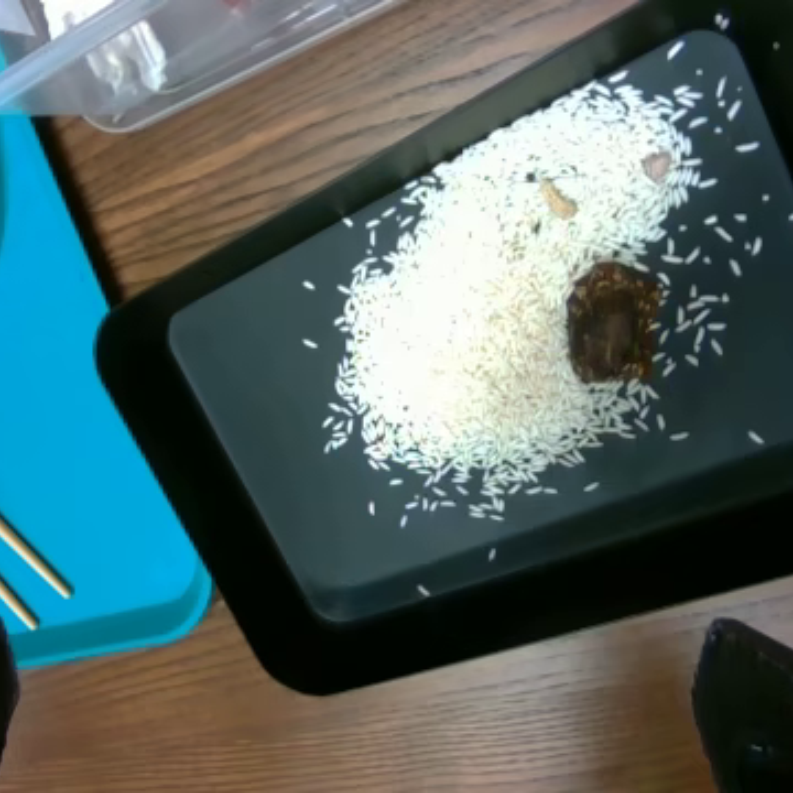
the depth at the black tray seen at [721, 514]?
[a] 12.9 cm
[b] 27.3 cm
b
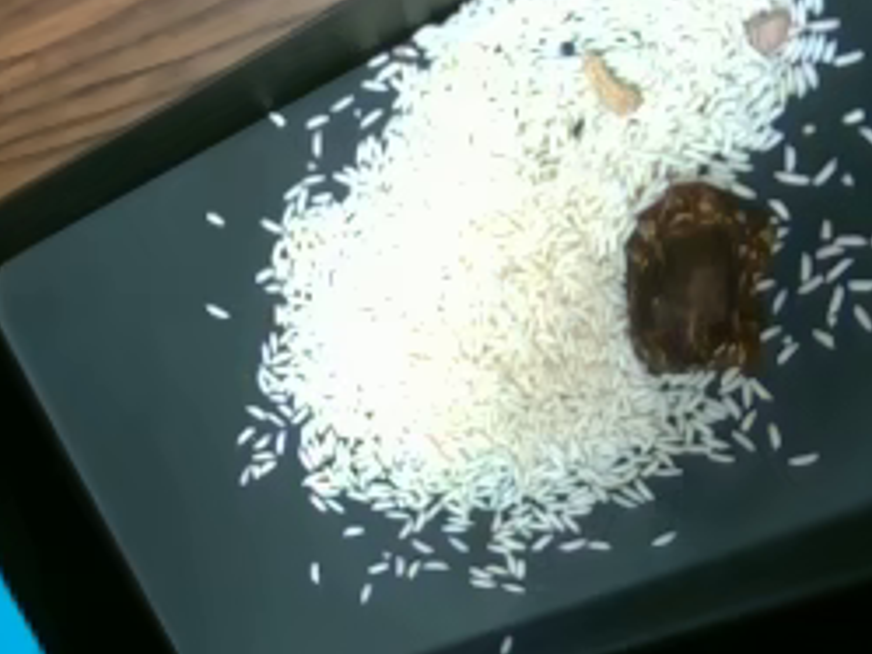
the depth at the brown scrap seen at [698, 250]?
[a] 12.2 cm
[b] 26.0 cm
b
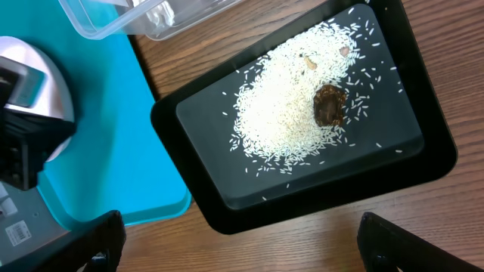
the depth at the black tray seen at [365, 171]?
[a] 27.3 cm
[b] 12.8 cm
a
